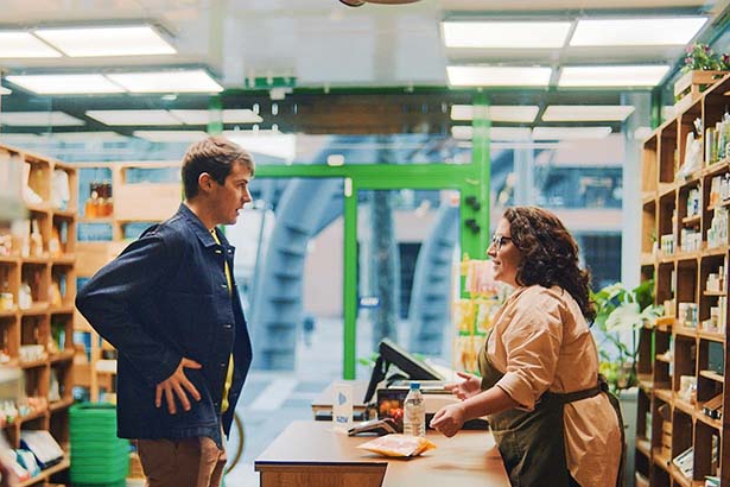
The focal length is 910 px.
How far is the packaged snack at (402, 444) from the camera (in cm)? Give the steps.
Endpoints: (358, 445), (435, 445)
True size ~ 26.6 cm
Apparent size = 435 - 358 = 77 px
Distance = focal length * true size / apparent size = 910 * 26.6 / 77 = 314.4 cm
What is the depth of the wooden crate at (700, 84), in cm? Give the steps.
Endpoints: (676, 112), (723, 71)
True size ~ 30.5 cm
Apparent size = sqrt((723 - 676)**2 + (112 - 71)**2) = 62 px
Distance = focal length * true size / apparent size = 910 * 30.5 / 62 = 447.7 cm
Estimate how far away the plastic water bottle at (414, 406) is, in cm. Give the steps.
Endpoints: (414, 382), (414, 435)
True size ~ 20.2 cm
Apparent size = 435 - 382 = 53 px
Distance = focal length * true size / apparent size = 910 * 20.2 / 53 = 346.8 cm
